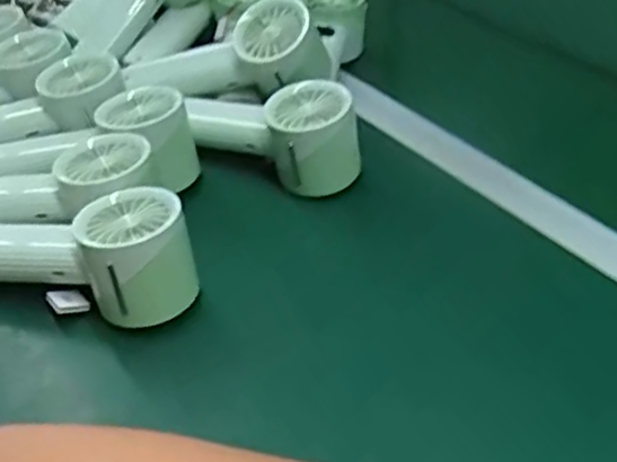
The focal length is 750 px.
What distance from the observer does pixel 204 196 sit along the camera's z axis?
21.85 inches

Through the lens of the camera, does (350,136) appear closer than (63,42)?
Yes

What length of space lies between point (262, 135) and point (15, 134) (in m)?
0.19

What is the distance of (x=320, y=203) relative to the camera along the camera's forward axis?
556 millimetres

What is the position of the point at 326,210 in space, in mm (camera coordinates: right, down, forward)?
(13, -15, 554)

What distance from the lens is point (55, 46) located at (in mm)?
593

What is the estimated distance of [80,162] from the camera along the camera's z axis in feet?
1.63

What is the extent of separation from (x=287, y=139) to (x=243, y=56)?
0.298ft

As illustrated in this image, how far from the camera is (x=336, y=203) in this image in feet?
1.82

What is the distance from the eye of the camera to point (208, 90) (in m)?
0.62

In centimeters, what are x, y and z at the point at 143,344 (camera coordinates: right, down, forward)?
(-10.1, 7.0, 46.3)

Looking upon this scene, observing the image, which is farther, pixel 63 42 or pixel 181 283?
pixel 63 42

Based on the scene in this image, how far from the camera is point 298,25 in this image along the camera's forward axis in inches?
22.30

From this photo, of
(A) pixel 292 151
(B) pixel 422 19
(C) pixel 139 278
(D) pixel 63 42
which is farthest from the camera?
(B) pixel 422 19

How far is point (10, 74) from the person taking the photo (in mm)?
578

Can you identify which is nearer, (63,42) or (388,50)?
(63,42)

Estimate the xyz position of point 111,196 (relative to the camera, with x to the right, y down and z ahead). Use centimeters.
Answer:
(-12.0, -2.1, 45.7)

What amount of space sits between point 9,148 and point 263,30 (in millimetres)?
209

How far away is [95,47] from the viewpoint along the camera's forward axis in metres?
0.65

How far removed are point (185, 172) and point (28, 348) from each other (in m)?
0.18

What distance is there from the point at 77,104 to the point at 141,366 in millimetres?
213

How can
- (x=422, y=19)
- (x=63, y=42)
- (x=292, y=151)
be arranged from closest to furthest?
1. (x=292, y=151)
2. (x=63, y=42)
3. (x=422, y=19)

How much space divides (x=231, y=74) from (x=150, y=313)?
0.823 feet
